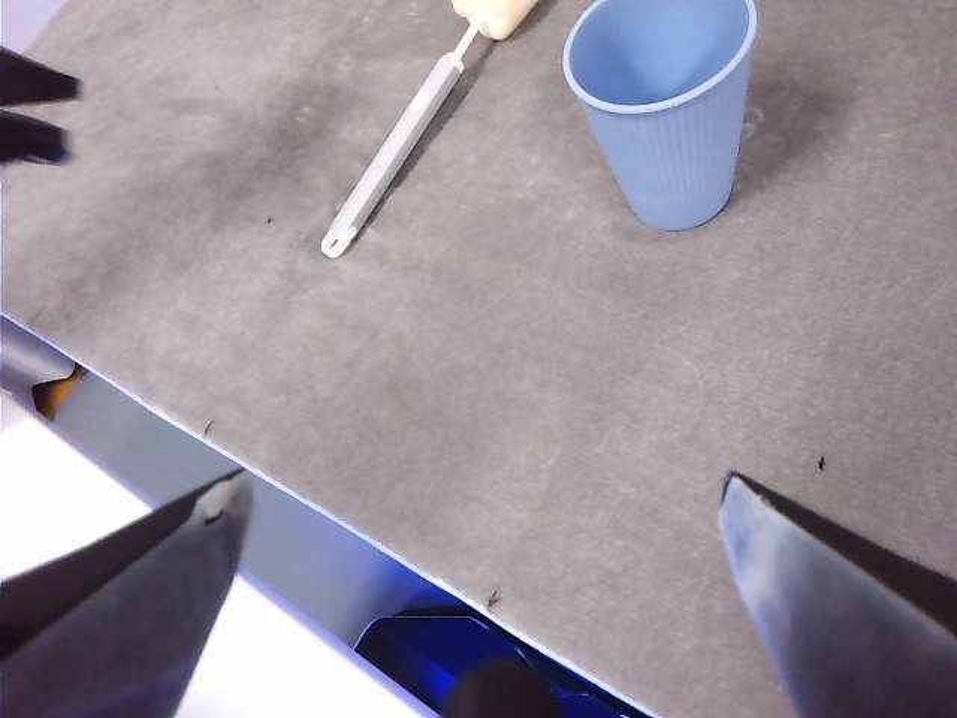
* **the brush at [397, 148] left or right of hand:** left
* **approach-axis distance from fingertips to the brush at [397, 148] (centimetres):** 37
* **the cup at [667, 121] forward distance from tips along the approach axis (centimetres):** 19
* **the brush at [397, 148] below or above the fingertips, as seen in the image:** above
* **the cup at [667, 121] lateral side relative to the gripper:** right
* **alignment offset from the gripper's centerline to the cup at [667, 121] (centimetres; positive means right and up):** [8, 6]
